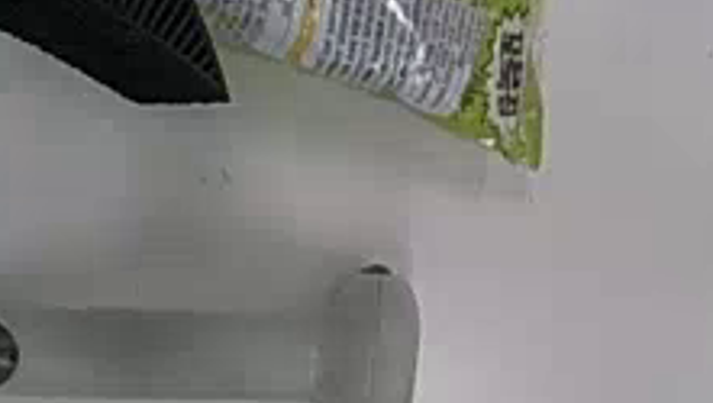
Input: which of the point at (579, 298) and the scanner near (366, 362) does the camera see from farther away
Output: the point at (579, 298)
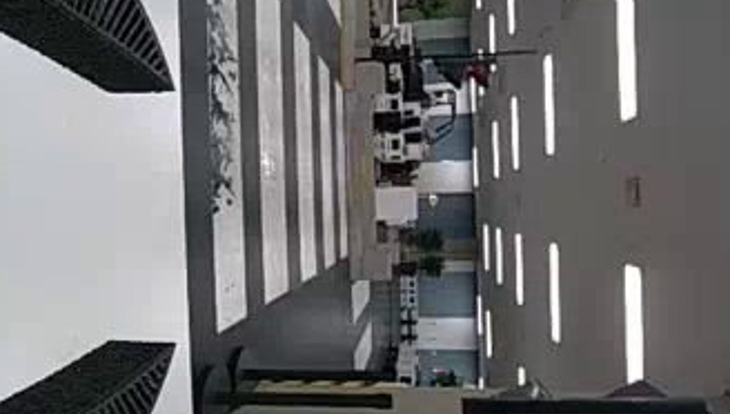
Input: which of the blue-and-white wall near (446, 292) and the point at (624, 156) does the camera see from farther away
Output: the blue-and-white wall near (446, 292)
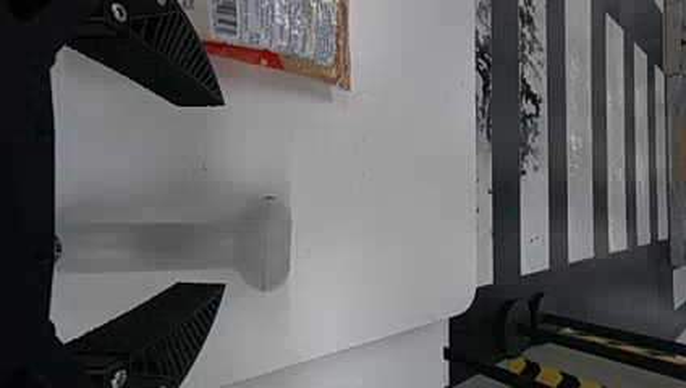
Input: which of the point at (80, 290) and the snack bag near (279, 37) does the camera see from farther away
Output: the snack bag near (279, 37)
